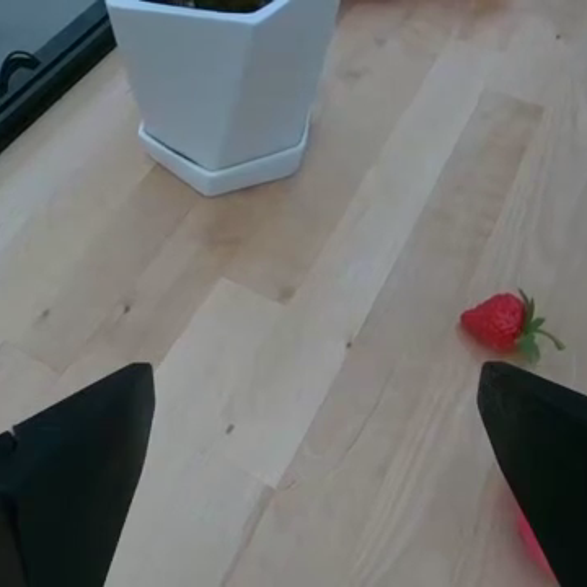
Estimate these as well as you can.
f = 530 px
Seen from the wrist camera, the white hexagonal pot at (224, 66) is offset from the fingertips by 37 mm to the left.
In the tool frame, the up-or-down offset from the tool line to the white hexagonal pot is 76 mm up.
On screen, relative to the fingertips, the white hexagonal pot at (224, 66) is higher.
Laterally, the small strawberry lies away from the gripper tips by 118 mm to the right.
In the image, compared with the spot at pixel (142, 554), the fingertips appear higher.
